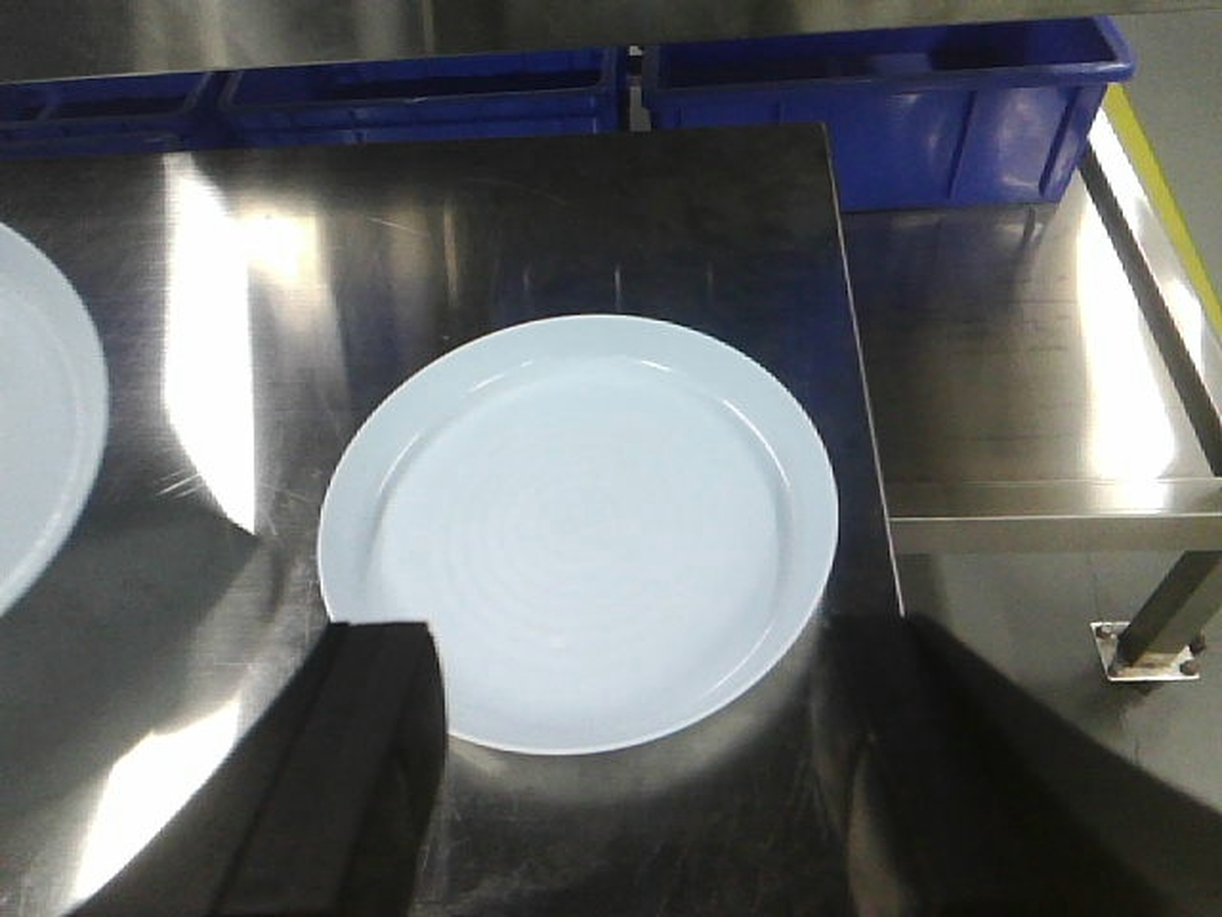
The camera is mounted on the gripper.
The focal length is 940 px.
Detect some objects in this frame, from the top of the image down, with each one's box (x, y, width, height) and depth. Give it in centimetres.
blue plastic bin: [643, 17, 491, 193]; 98.8 cm
white plate: [0, 225, 109, 388]; 33.4 cm
white plate: [319, 315, 519, 440]; 34.8 cm

